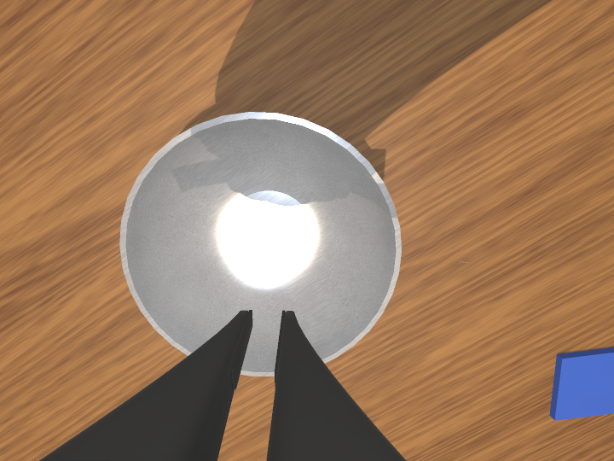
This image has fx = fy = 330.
range to point (429, 323) ... 24.6 centimeters
the bowl near (260, 236) depth from viewpoint ... 21.8 centimeters
depth of the tile near (583, 384) ... 26.0 centimeters
depth separation point (188, 164) to point (138, 387) ... 7.1 centimeters
point (171, 81) camera distance ... 19.4 centimeters
Distance (the tile near (583, 384), the bowl near (260, 236)) ... 27.9 centimeters
3D distance between point (138, 387) and point (8, 134) ... 19.2 centimeters
point (8, 134) vs point (143, 192) farther ... point (8, 134)
